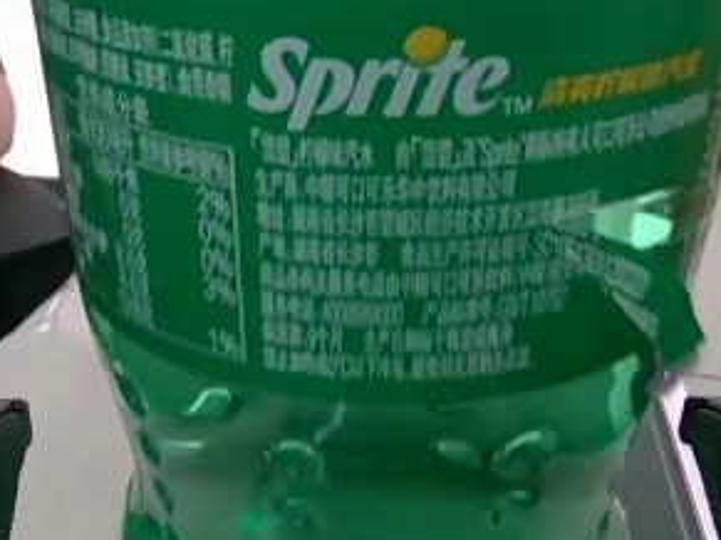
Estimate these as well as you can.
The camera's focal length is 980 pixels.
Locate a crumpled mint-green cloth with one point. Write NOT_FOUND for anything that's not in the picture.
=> NOT_FOUND
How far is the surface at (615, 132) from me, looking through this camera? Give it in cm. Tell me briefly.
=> Somewhere near 7.3 cm.
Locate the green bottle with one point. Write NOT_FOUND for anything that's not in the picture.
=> (400, 305)
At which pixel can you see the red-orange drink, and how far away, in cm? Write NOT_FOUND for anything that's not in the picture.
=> NOT_FOUND
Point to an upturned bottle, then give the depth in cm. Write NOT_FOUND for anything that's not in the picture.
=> NOT_FOUND
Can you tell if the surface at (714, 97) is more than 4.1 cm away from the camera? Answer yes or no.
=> Yes.
